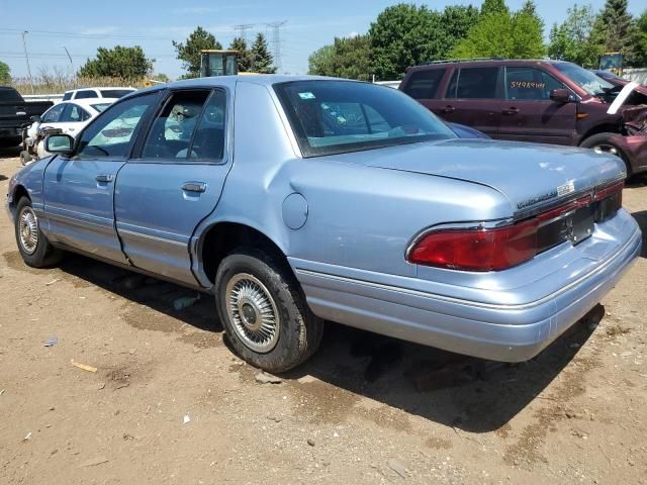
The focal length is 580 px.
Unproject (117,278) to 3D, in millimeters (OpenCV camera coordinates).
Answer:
(-1849, 323, 5219)

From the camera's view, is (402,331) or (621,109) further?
(621,109)

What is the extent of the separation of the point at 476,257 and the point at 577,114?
21.9ft

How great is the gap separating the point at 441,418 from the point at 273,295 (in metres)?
1.08

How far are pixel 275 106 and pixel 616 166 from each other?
194cm

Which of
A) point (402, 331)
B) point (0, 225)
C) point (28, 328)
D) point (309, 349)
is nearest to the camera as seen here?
point (402, 331)

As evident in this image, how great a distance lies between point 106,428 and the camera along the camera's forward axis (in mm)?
2963

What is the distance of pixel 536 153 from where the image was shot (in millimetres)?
3055

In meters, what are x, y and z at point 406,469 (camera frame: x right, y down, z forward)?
(0.37, 1.00, 2.56)

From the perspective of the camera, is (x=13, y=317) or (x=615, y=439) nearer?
(x=615, y=439)

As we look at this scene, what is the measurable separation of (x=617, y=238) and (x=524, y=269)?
40.2 inches

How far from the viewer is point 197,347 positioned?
12.7 ft

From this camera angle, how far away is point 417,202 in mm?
2502

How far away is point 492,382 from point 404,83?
736cm

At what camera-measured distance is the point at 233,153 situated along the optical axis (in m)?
3.32

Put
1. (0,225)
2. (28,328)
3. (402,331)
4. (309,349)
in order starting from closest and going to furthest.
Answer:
(402,331), (309,349), (28,328), (0,225)

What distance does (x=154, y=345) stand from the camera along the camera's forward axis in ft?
12.9

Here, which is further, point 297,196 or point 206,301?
point 206,301

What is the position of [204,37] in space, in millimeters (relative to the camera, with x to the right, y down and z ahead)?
(-14425, -24860, 70500)

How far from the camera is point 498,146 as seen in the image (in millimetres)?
3289

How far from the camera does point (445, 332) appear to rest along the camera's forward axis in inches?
98.1

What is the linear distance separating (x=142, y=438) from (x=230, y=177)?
1.44 metres

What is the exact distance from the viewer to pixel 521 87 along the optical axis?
8.62 m
